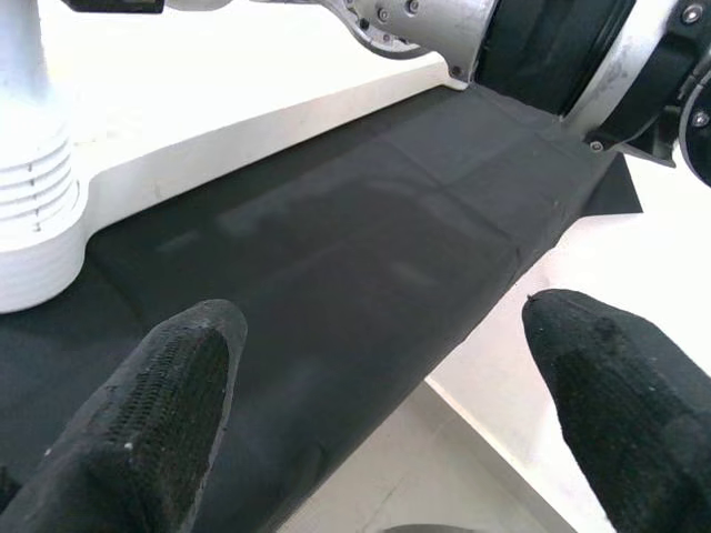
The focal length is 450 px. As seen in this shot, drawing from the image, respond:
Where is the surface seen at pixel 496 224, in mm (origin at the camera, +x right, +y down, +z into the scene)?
(117, -34, 392)

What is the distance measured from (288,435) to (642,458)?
0.193 m

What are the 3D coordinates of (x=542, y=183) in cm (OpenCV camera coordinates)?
(18.3, -8.1, 45.6)

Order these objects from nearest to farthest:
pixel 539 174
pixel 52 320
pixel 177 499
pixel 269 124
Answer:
pixel 177 499 → pixel 52 320 → pixel 269 124 → pixel 539 174

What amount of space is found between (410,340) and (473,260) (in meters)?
0.099

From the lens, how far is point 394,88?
0.446 metres

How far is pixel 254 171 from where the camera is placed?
13.42 inches

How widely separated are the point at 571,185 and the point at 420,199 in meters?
0.189

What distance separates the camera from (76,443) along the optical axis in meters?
0.060

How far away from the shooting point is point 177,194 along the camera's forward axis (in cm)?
29.8

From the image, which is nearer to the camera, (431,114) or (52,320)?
(52,320)

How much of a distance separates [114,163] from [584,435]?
9.62 inches

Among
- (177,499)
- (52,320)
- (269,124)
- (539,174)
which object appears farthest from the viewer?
(539,174)

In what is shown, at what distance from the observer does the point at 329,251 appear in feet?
1.040

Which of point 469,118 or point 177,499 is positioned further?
point 469,118

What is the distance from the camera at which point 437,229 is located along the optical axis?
0.367 meters

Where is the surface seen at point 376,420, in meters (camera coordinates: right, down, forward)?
(0.009, 0.089, 0.259)

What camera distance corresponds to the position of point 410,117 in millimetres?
462

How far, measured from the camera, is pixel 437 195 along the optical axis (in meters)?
0.394

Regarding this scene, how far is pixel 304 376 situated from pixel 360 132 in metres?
0.248

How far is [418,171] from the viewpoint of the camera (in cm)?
40.9

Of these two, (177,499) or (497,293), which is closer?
(177,499)

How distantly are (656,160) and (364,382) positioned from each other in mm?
179
